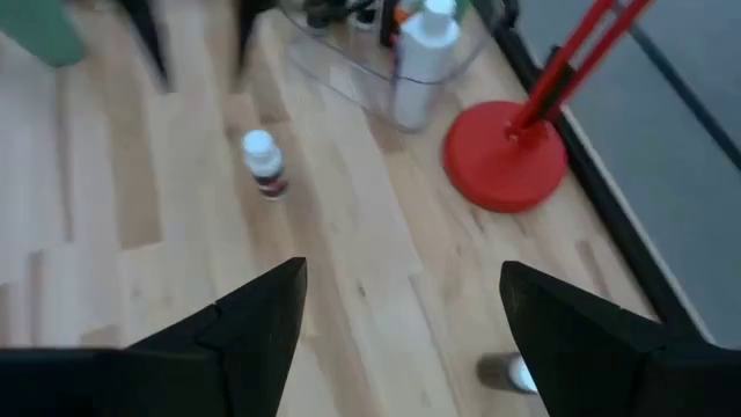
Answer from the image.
**Claim one: the white cap at pixel (x=433, y=21) sits left of the bottle at pixel (x=263, y=155). Claim two: the white cap at pixel (x=433, y=21) sits right of the bottle at pixel (x=263, y=155). Which claim is true, the first claim or the second claim?**
The second claim

**If the photo were rotated 180 degrees, which side of the bottle at pixel (x=263, y=155) would the white cap at pixel (x=433, y=21) be on, left or right?**
Left

**With image rows numbered from the top starting at zero, is the row number of the bottle at pixel (x=263, y=155) larger than that of the white cap at pixel (x=433, y=21)?**
Yes

